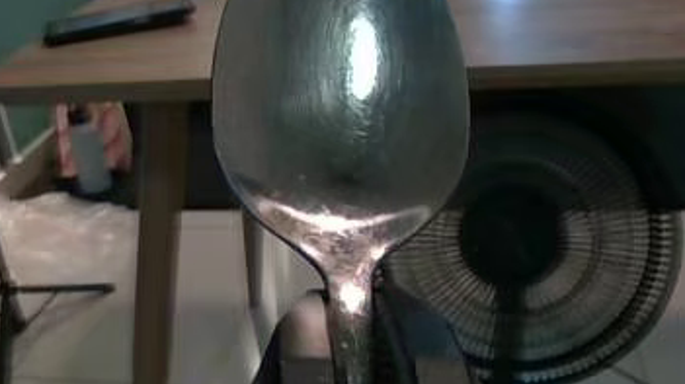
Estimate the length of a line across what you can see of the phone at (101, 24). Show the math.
Actual size ~ 14.5 cm
Edge pixels: (46, 36), (194, 6)
Apparent size = sqrt((194 - 46)**2 + (36 - 6)**2) = 151 px
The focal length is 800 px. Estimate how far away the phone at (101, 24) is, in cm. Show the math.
Depth = focal length * actual size / apparent size = 800 * 14.5 / 151 = 76.8 cm
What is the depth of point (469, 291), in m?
0.82
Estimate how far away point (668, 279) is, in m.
0.77
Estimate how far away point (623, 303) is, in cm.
78.6
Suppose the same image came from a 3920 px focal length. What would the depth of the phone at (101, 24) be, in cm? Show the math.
Depth = focal length * actual size / apparent size = 3920 * 14.5 / 151 = 376.4 cm
